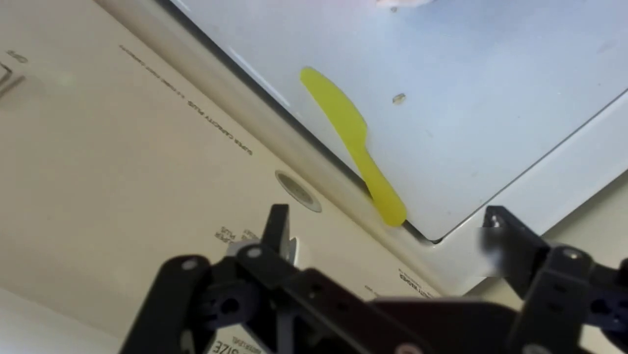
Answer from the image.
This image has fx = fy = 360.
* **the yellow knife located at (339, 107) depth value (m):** 0.284
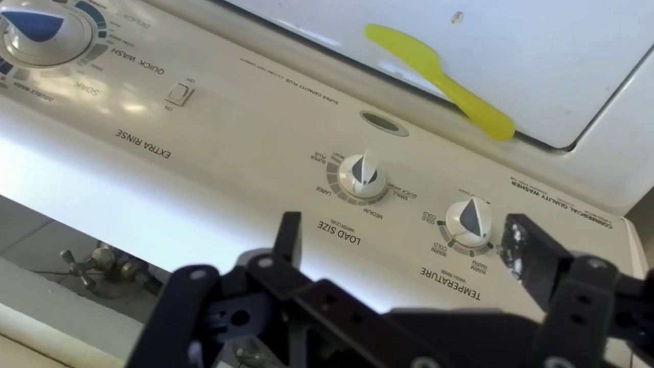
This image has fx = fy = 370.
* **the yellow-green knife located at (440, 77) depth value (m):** 0.352
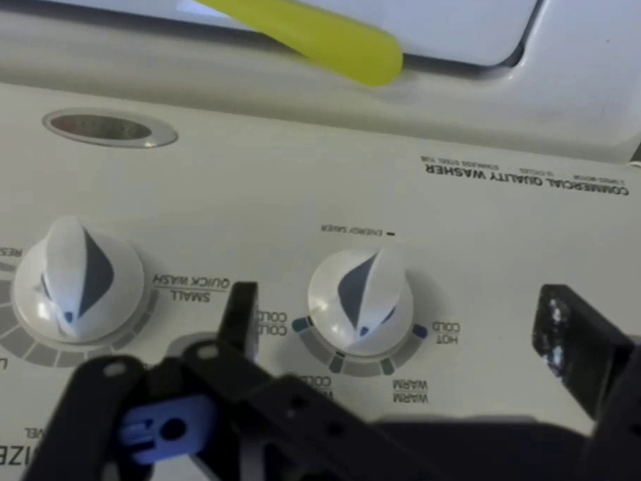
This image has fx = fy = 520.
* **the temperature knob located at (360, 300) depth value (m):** 0.168
